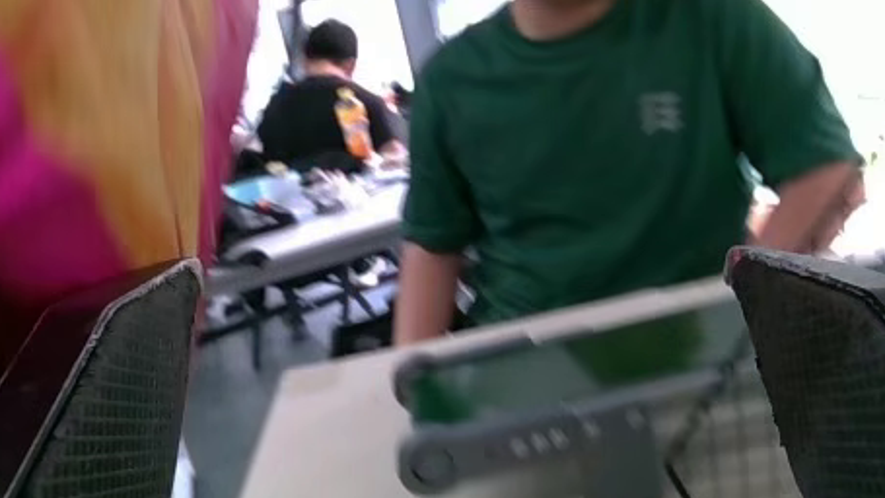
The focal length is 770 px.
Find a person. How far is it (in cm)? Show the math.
Pixel: (623, 148)
Opposite edges: (426, 62), (819, 62)
Size in the image = 819 − 426 = 393 px
Actual size ≈ 43.0 cm
Distance = focal length × actual size / size in the image = 770 × 43.0 / 393 = 84.2 cm
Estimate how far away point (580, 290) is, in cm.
90.3
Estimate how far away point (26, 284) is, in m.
0.081
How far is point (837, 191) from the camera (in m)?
0.815
